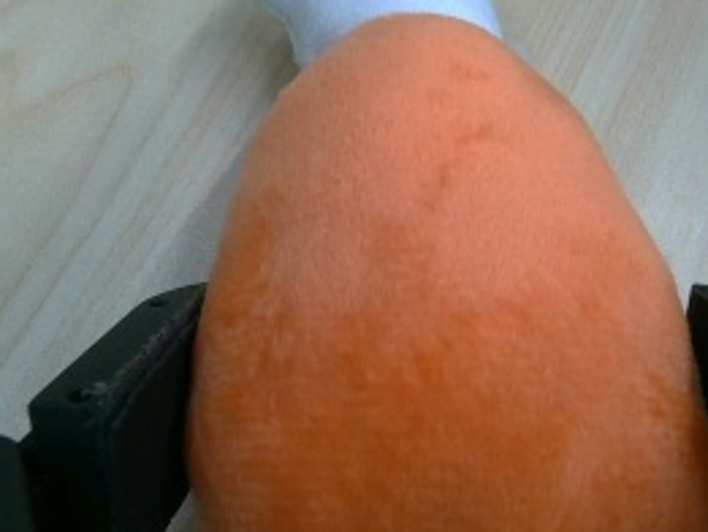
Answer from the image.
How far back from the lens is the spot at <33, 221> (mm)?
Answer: Its depth is about 120 mm.
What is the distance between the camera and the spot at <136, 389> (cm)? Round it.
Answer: I'd say 7 cm.
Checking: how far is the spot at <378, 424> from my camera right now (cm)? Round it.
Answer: Estimated at 6 cm.
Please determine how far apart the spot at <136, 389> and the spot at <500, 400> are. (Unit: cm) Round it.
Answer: Around 4 cm, point to point.
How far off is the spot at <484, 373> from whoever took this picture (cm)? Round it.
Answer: About 6 cm from the camera.
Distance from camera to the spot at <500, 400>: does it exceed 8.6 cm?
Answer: nope
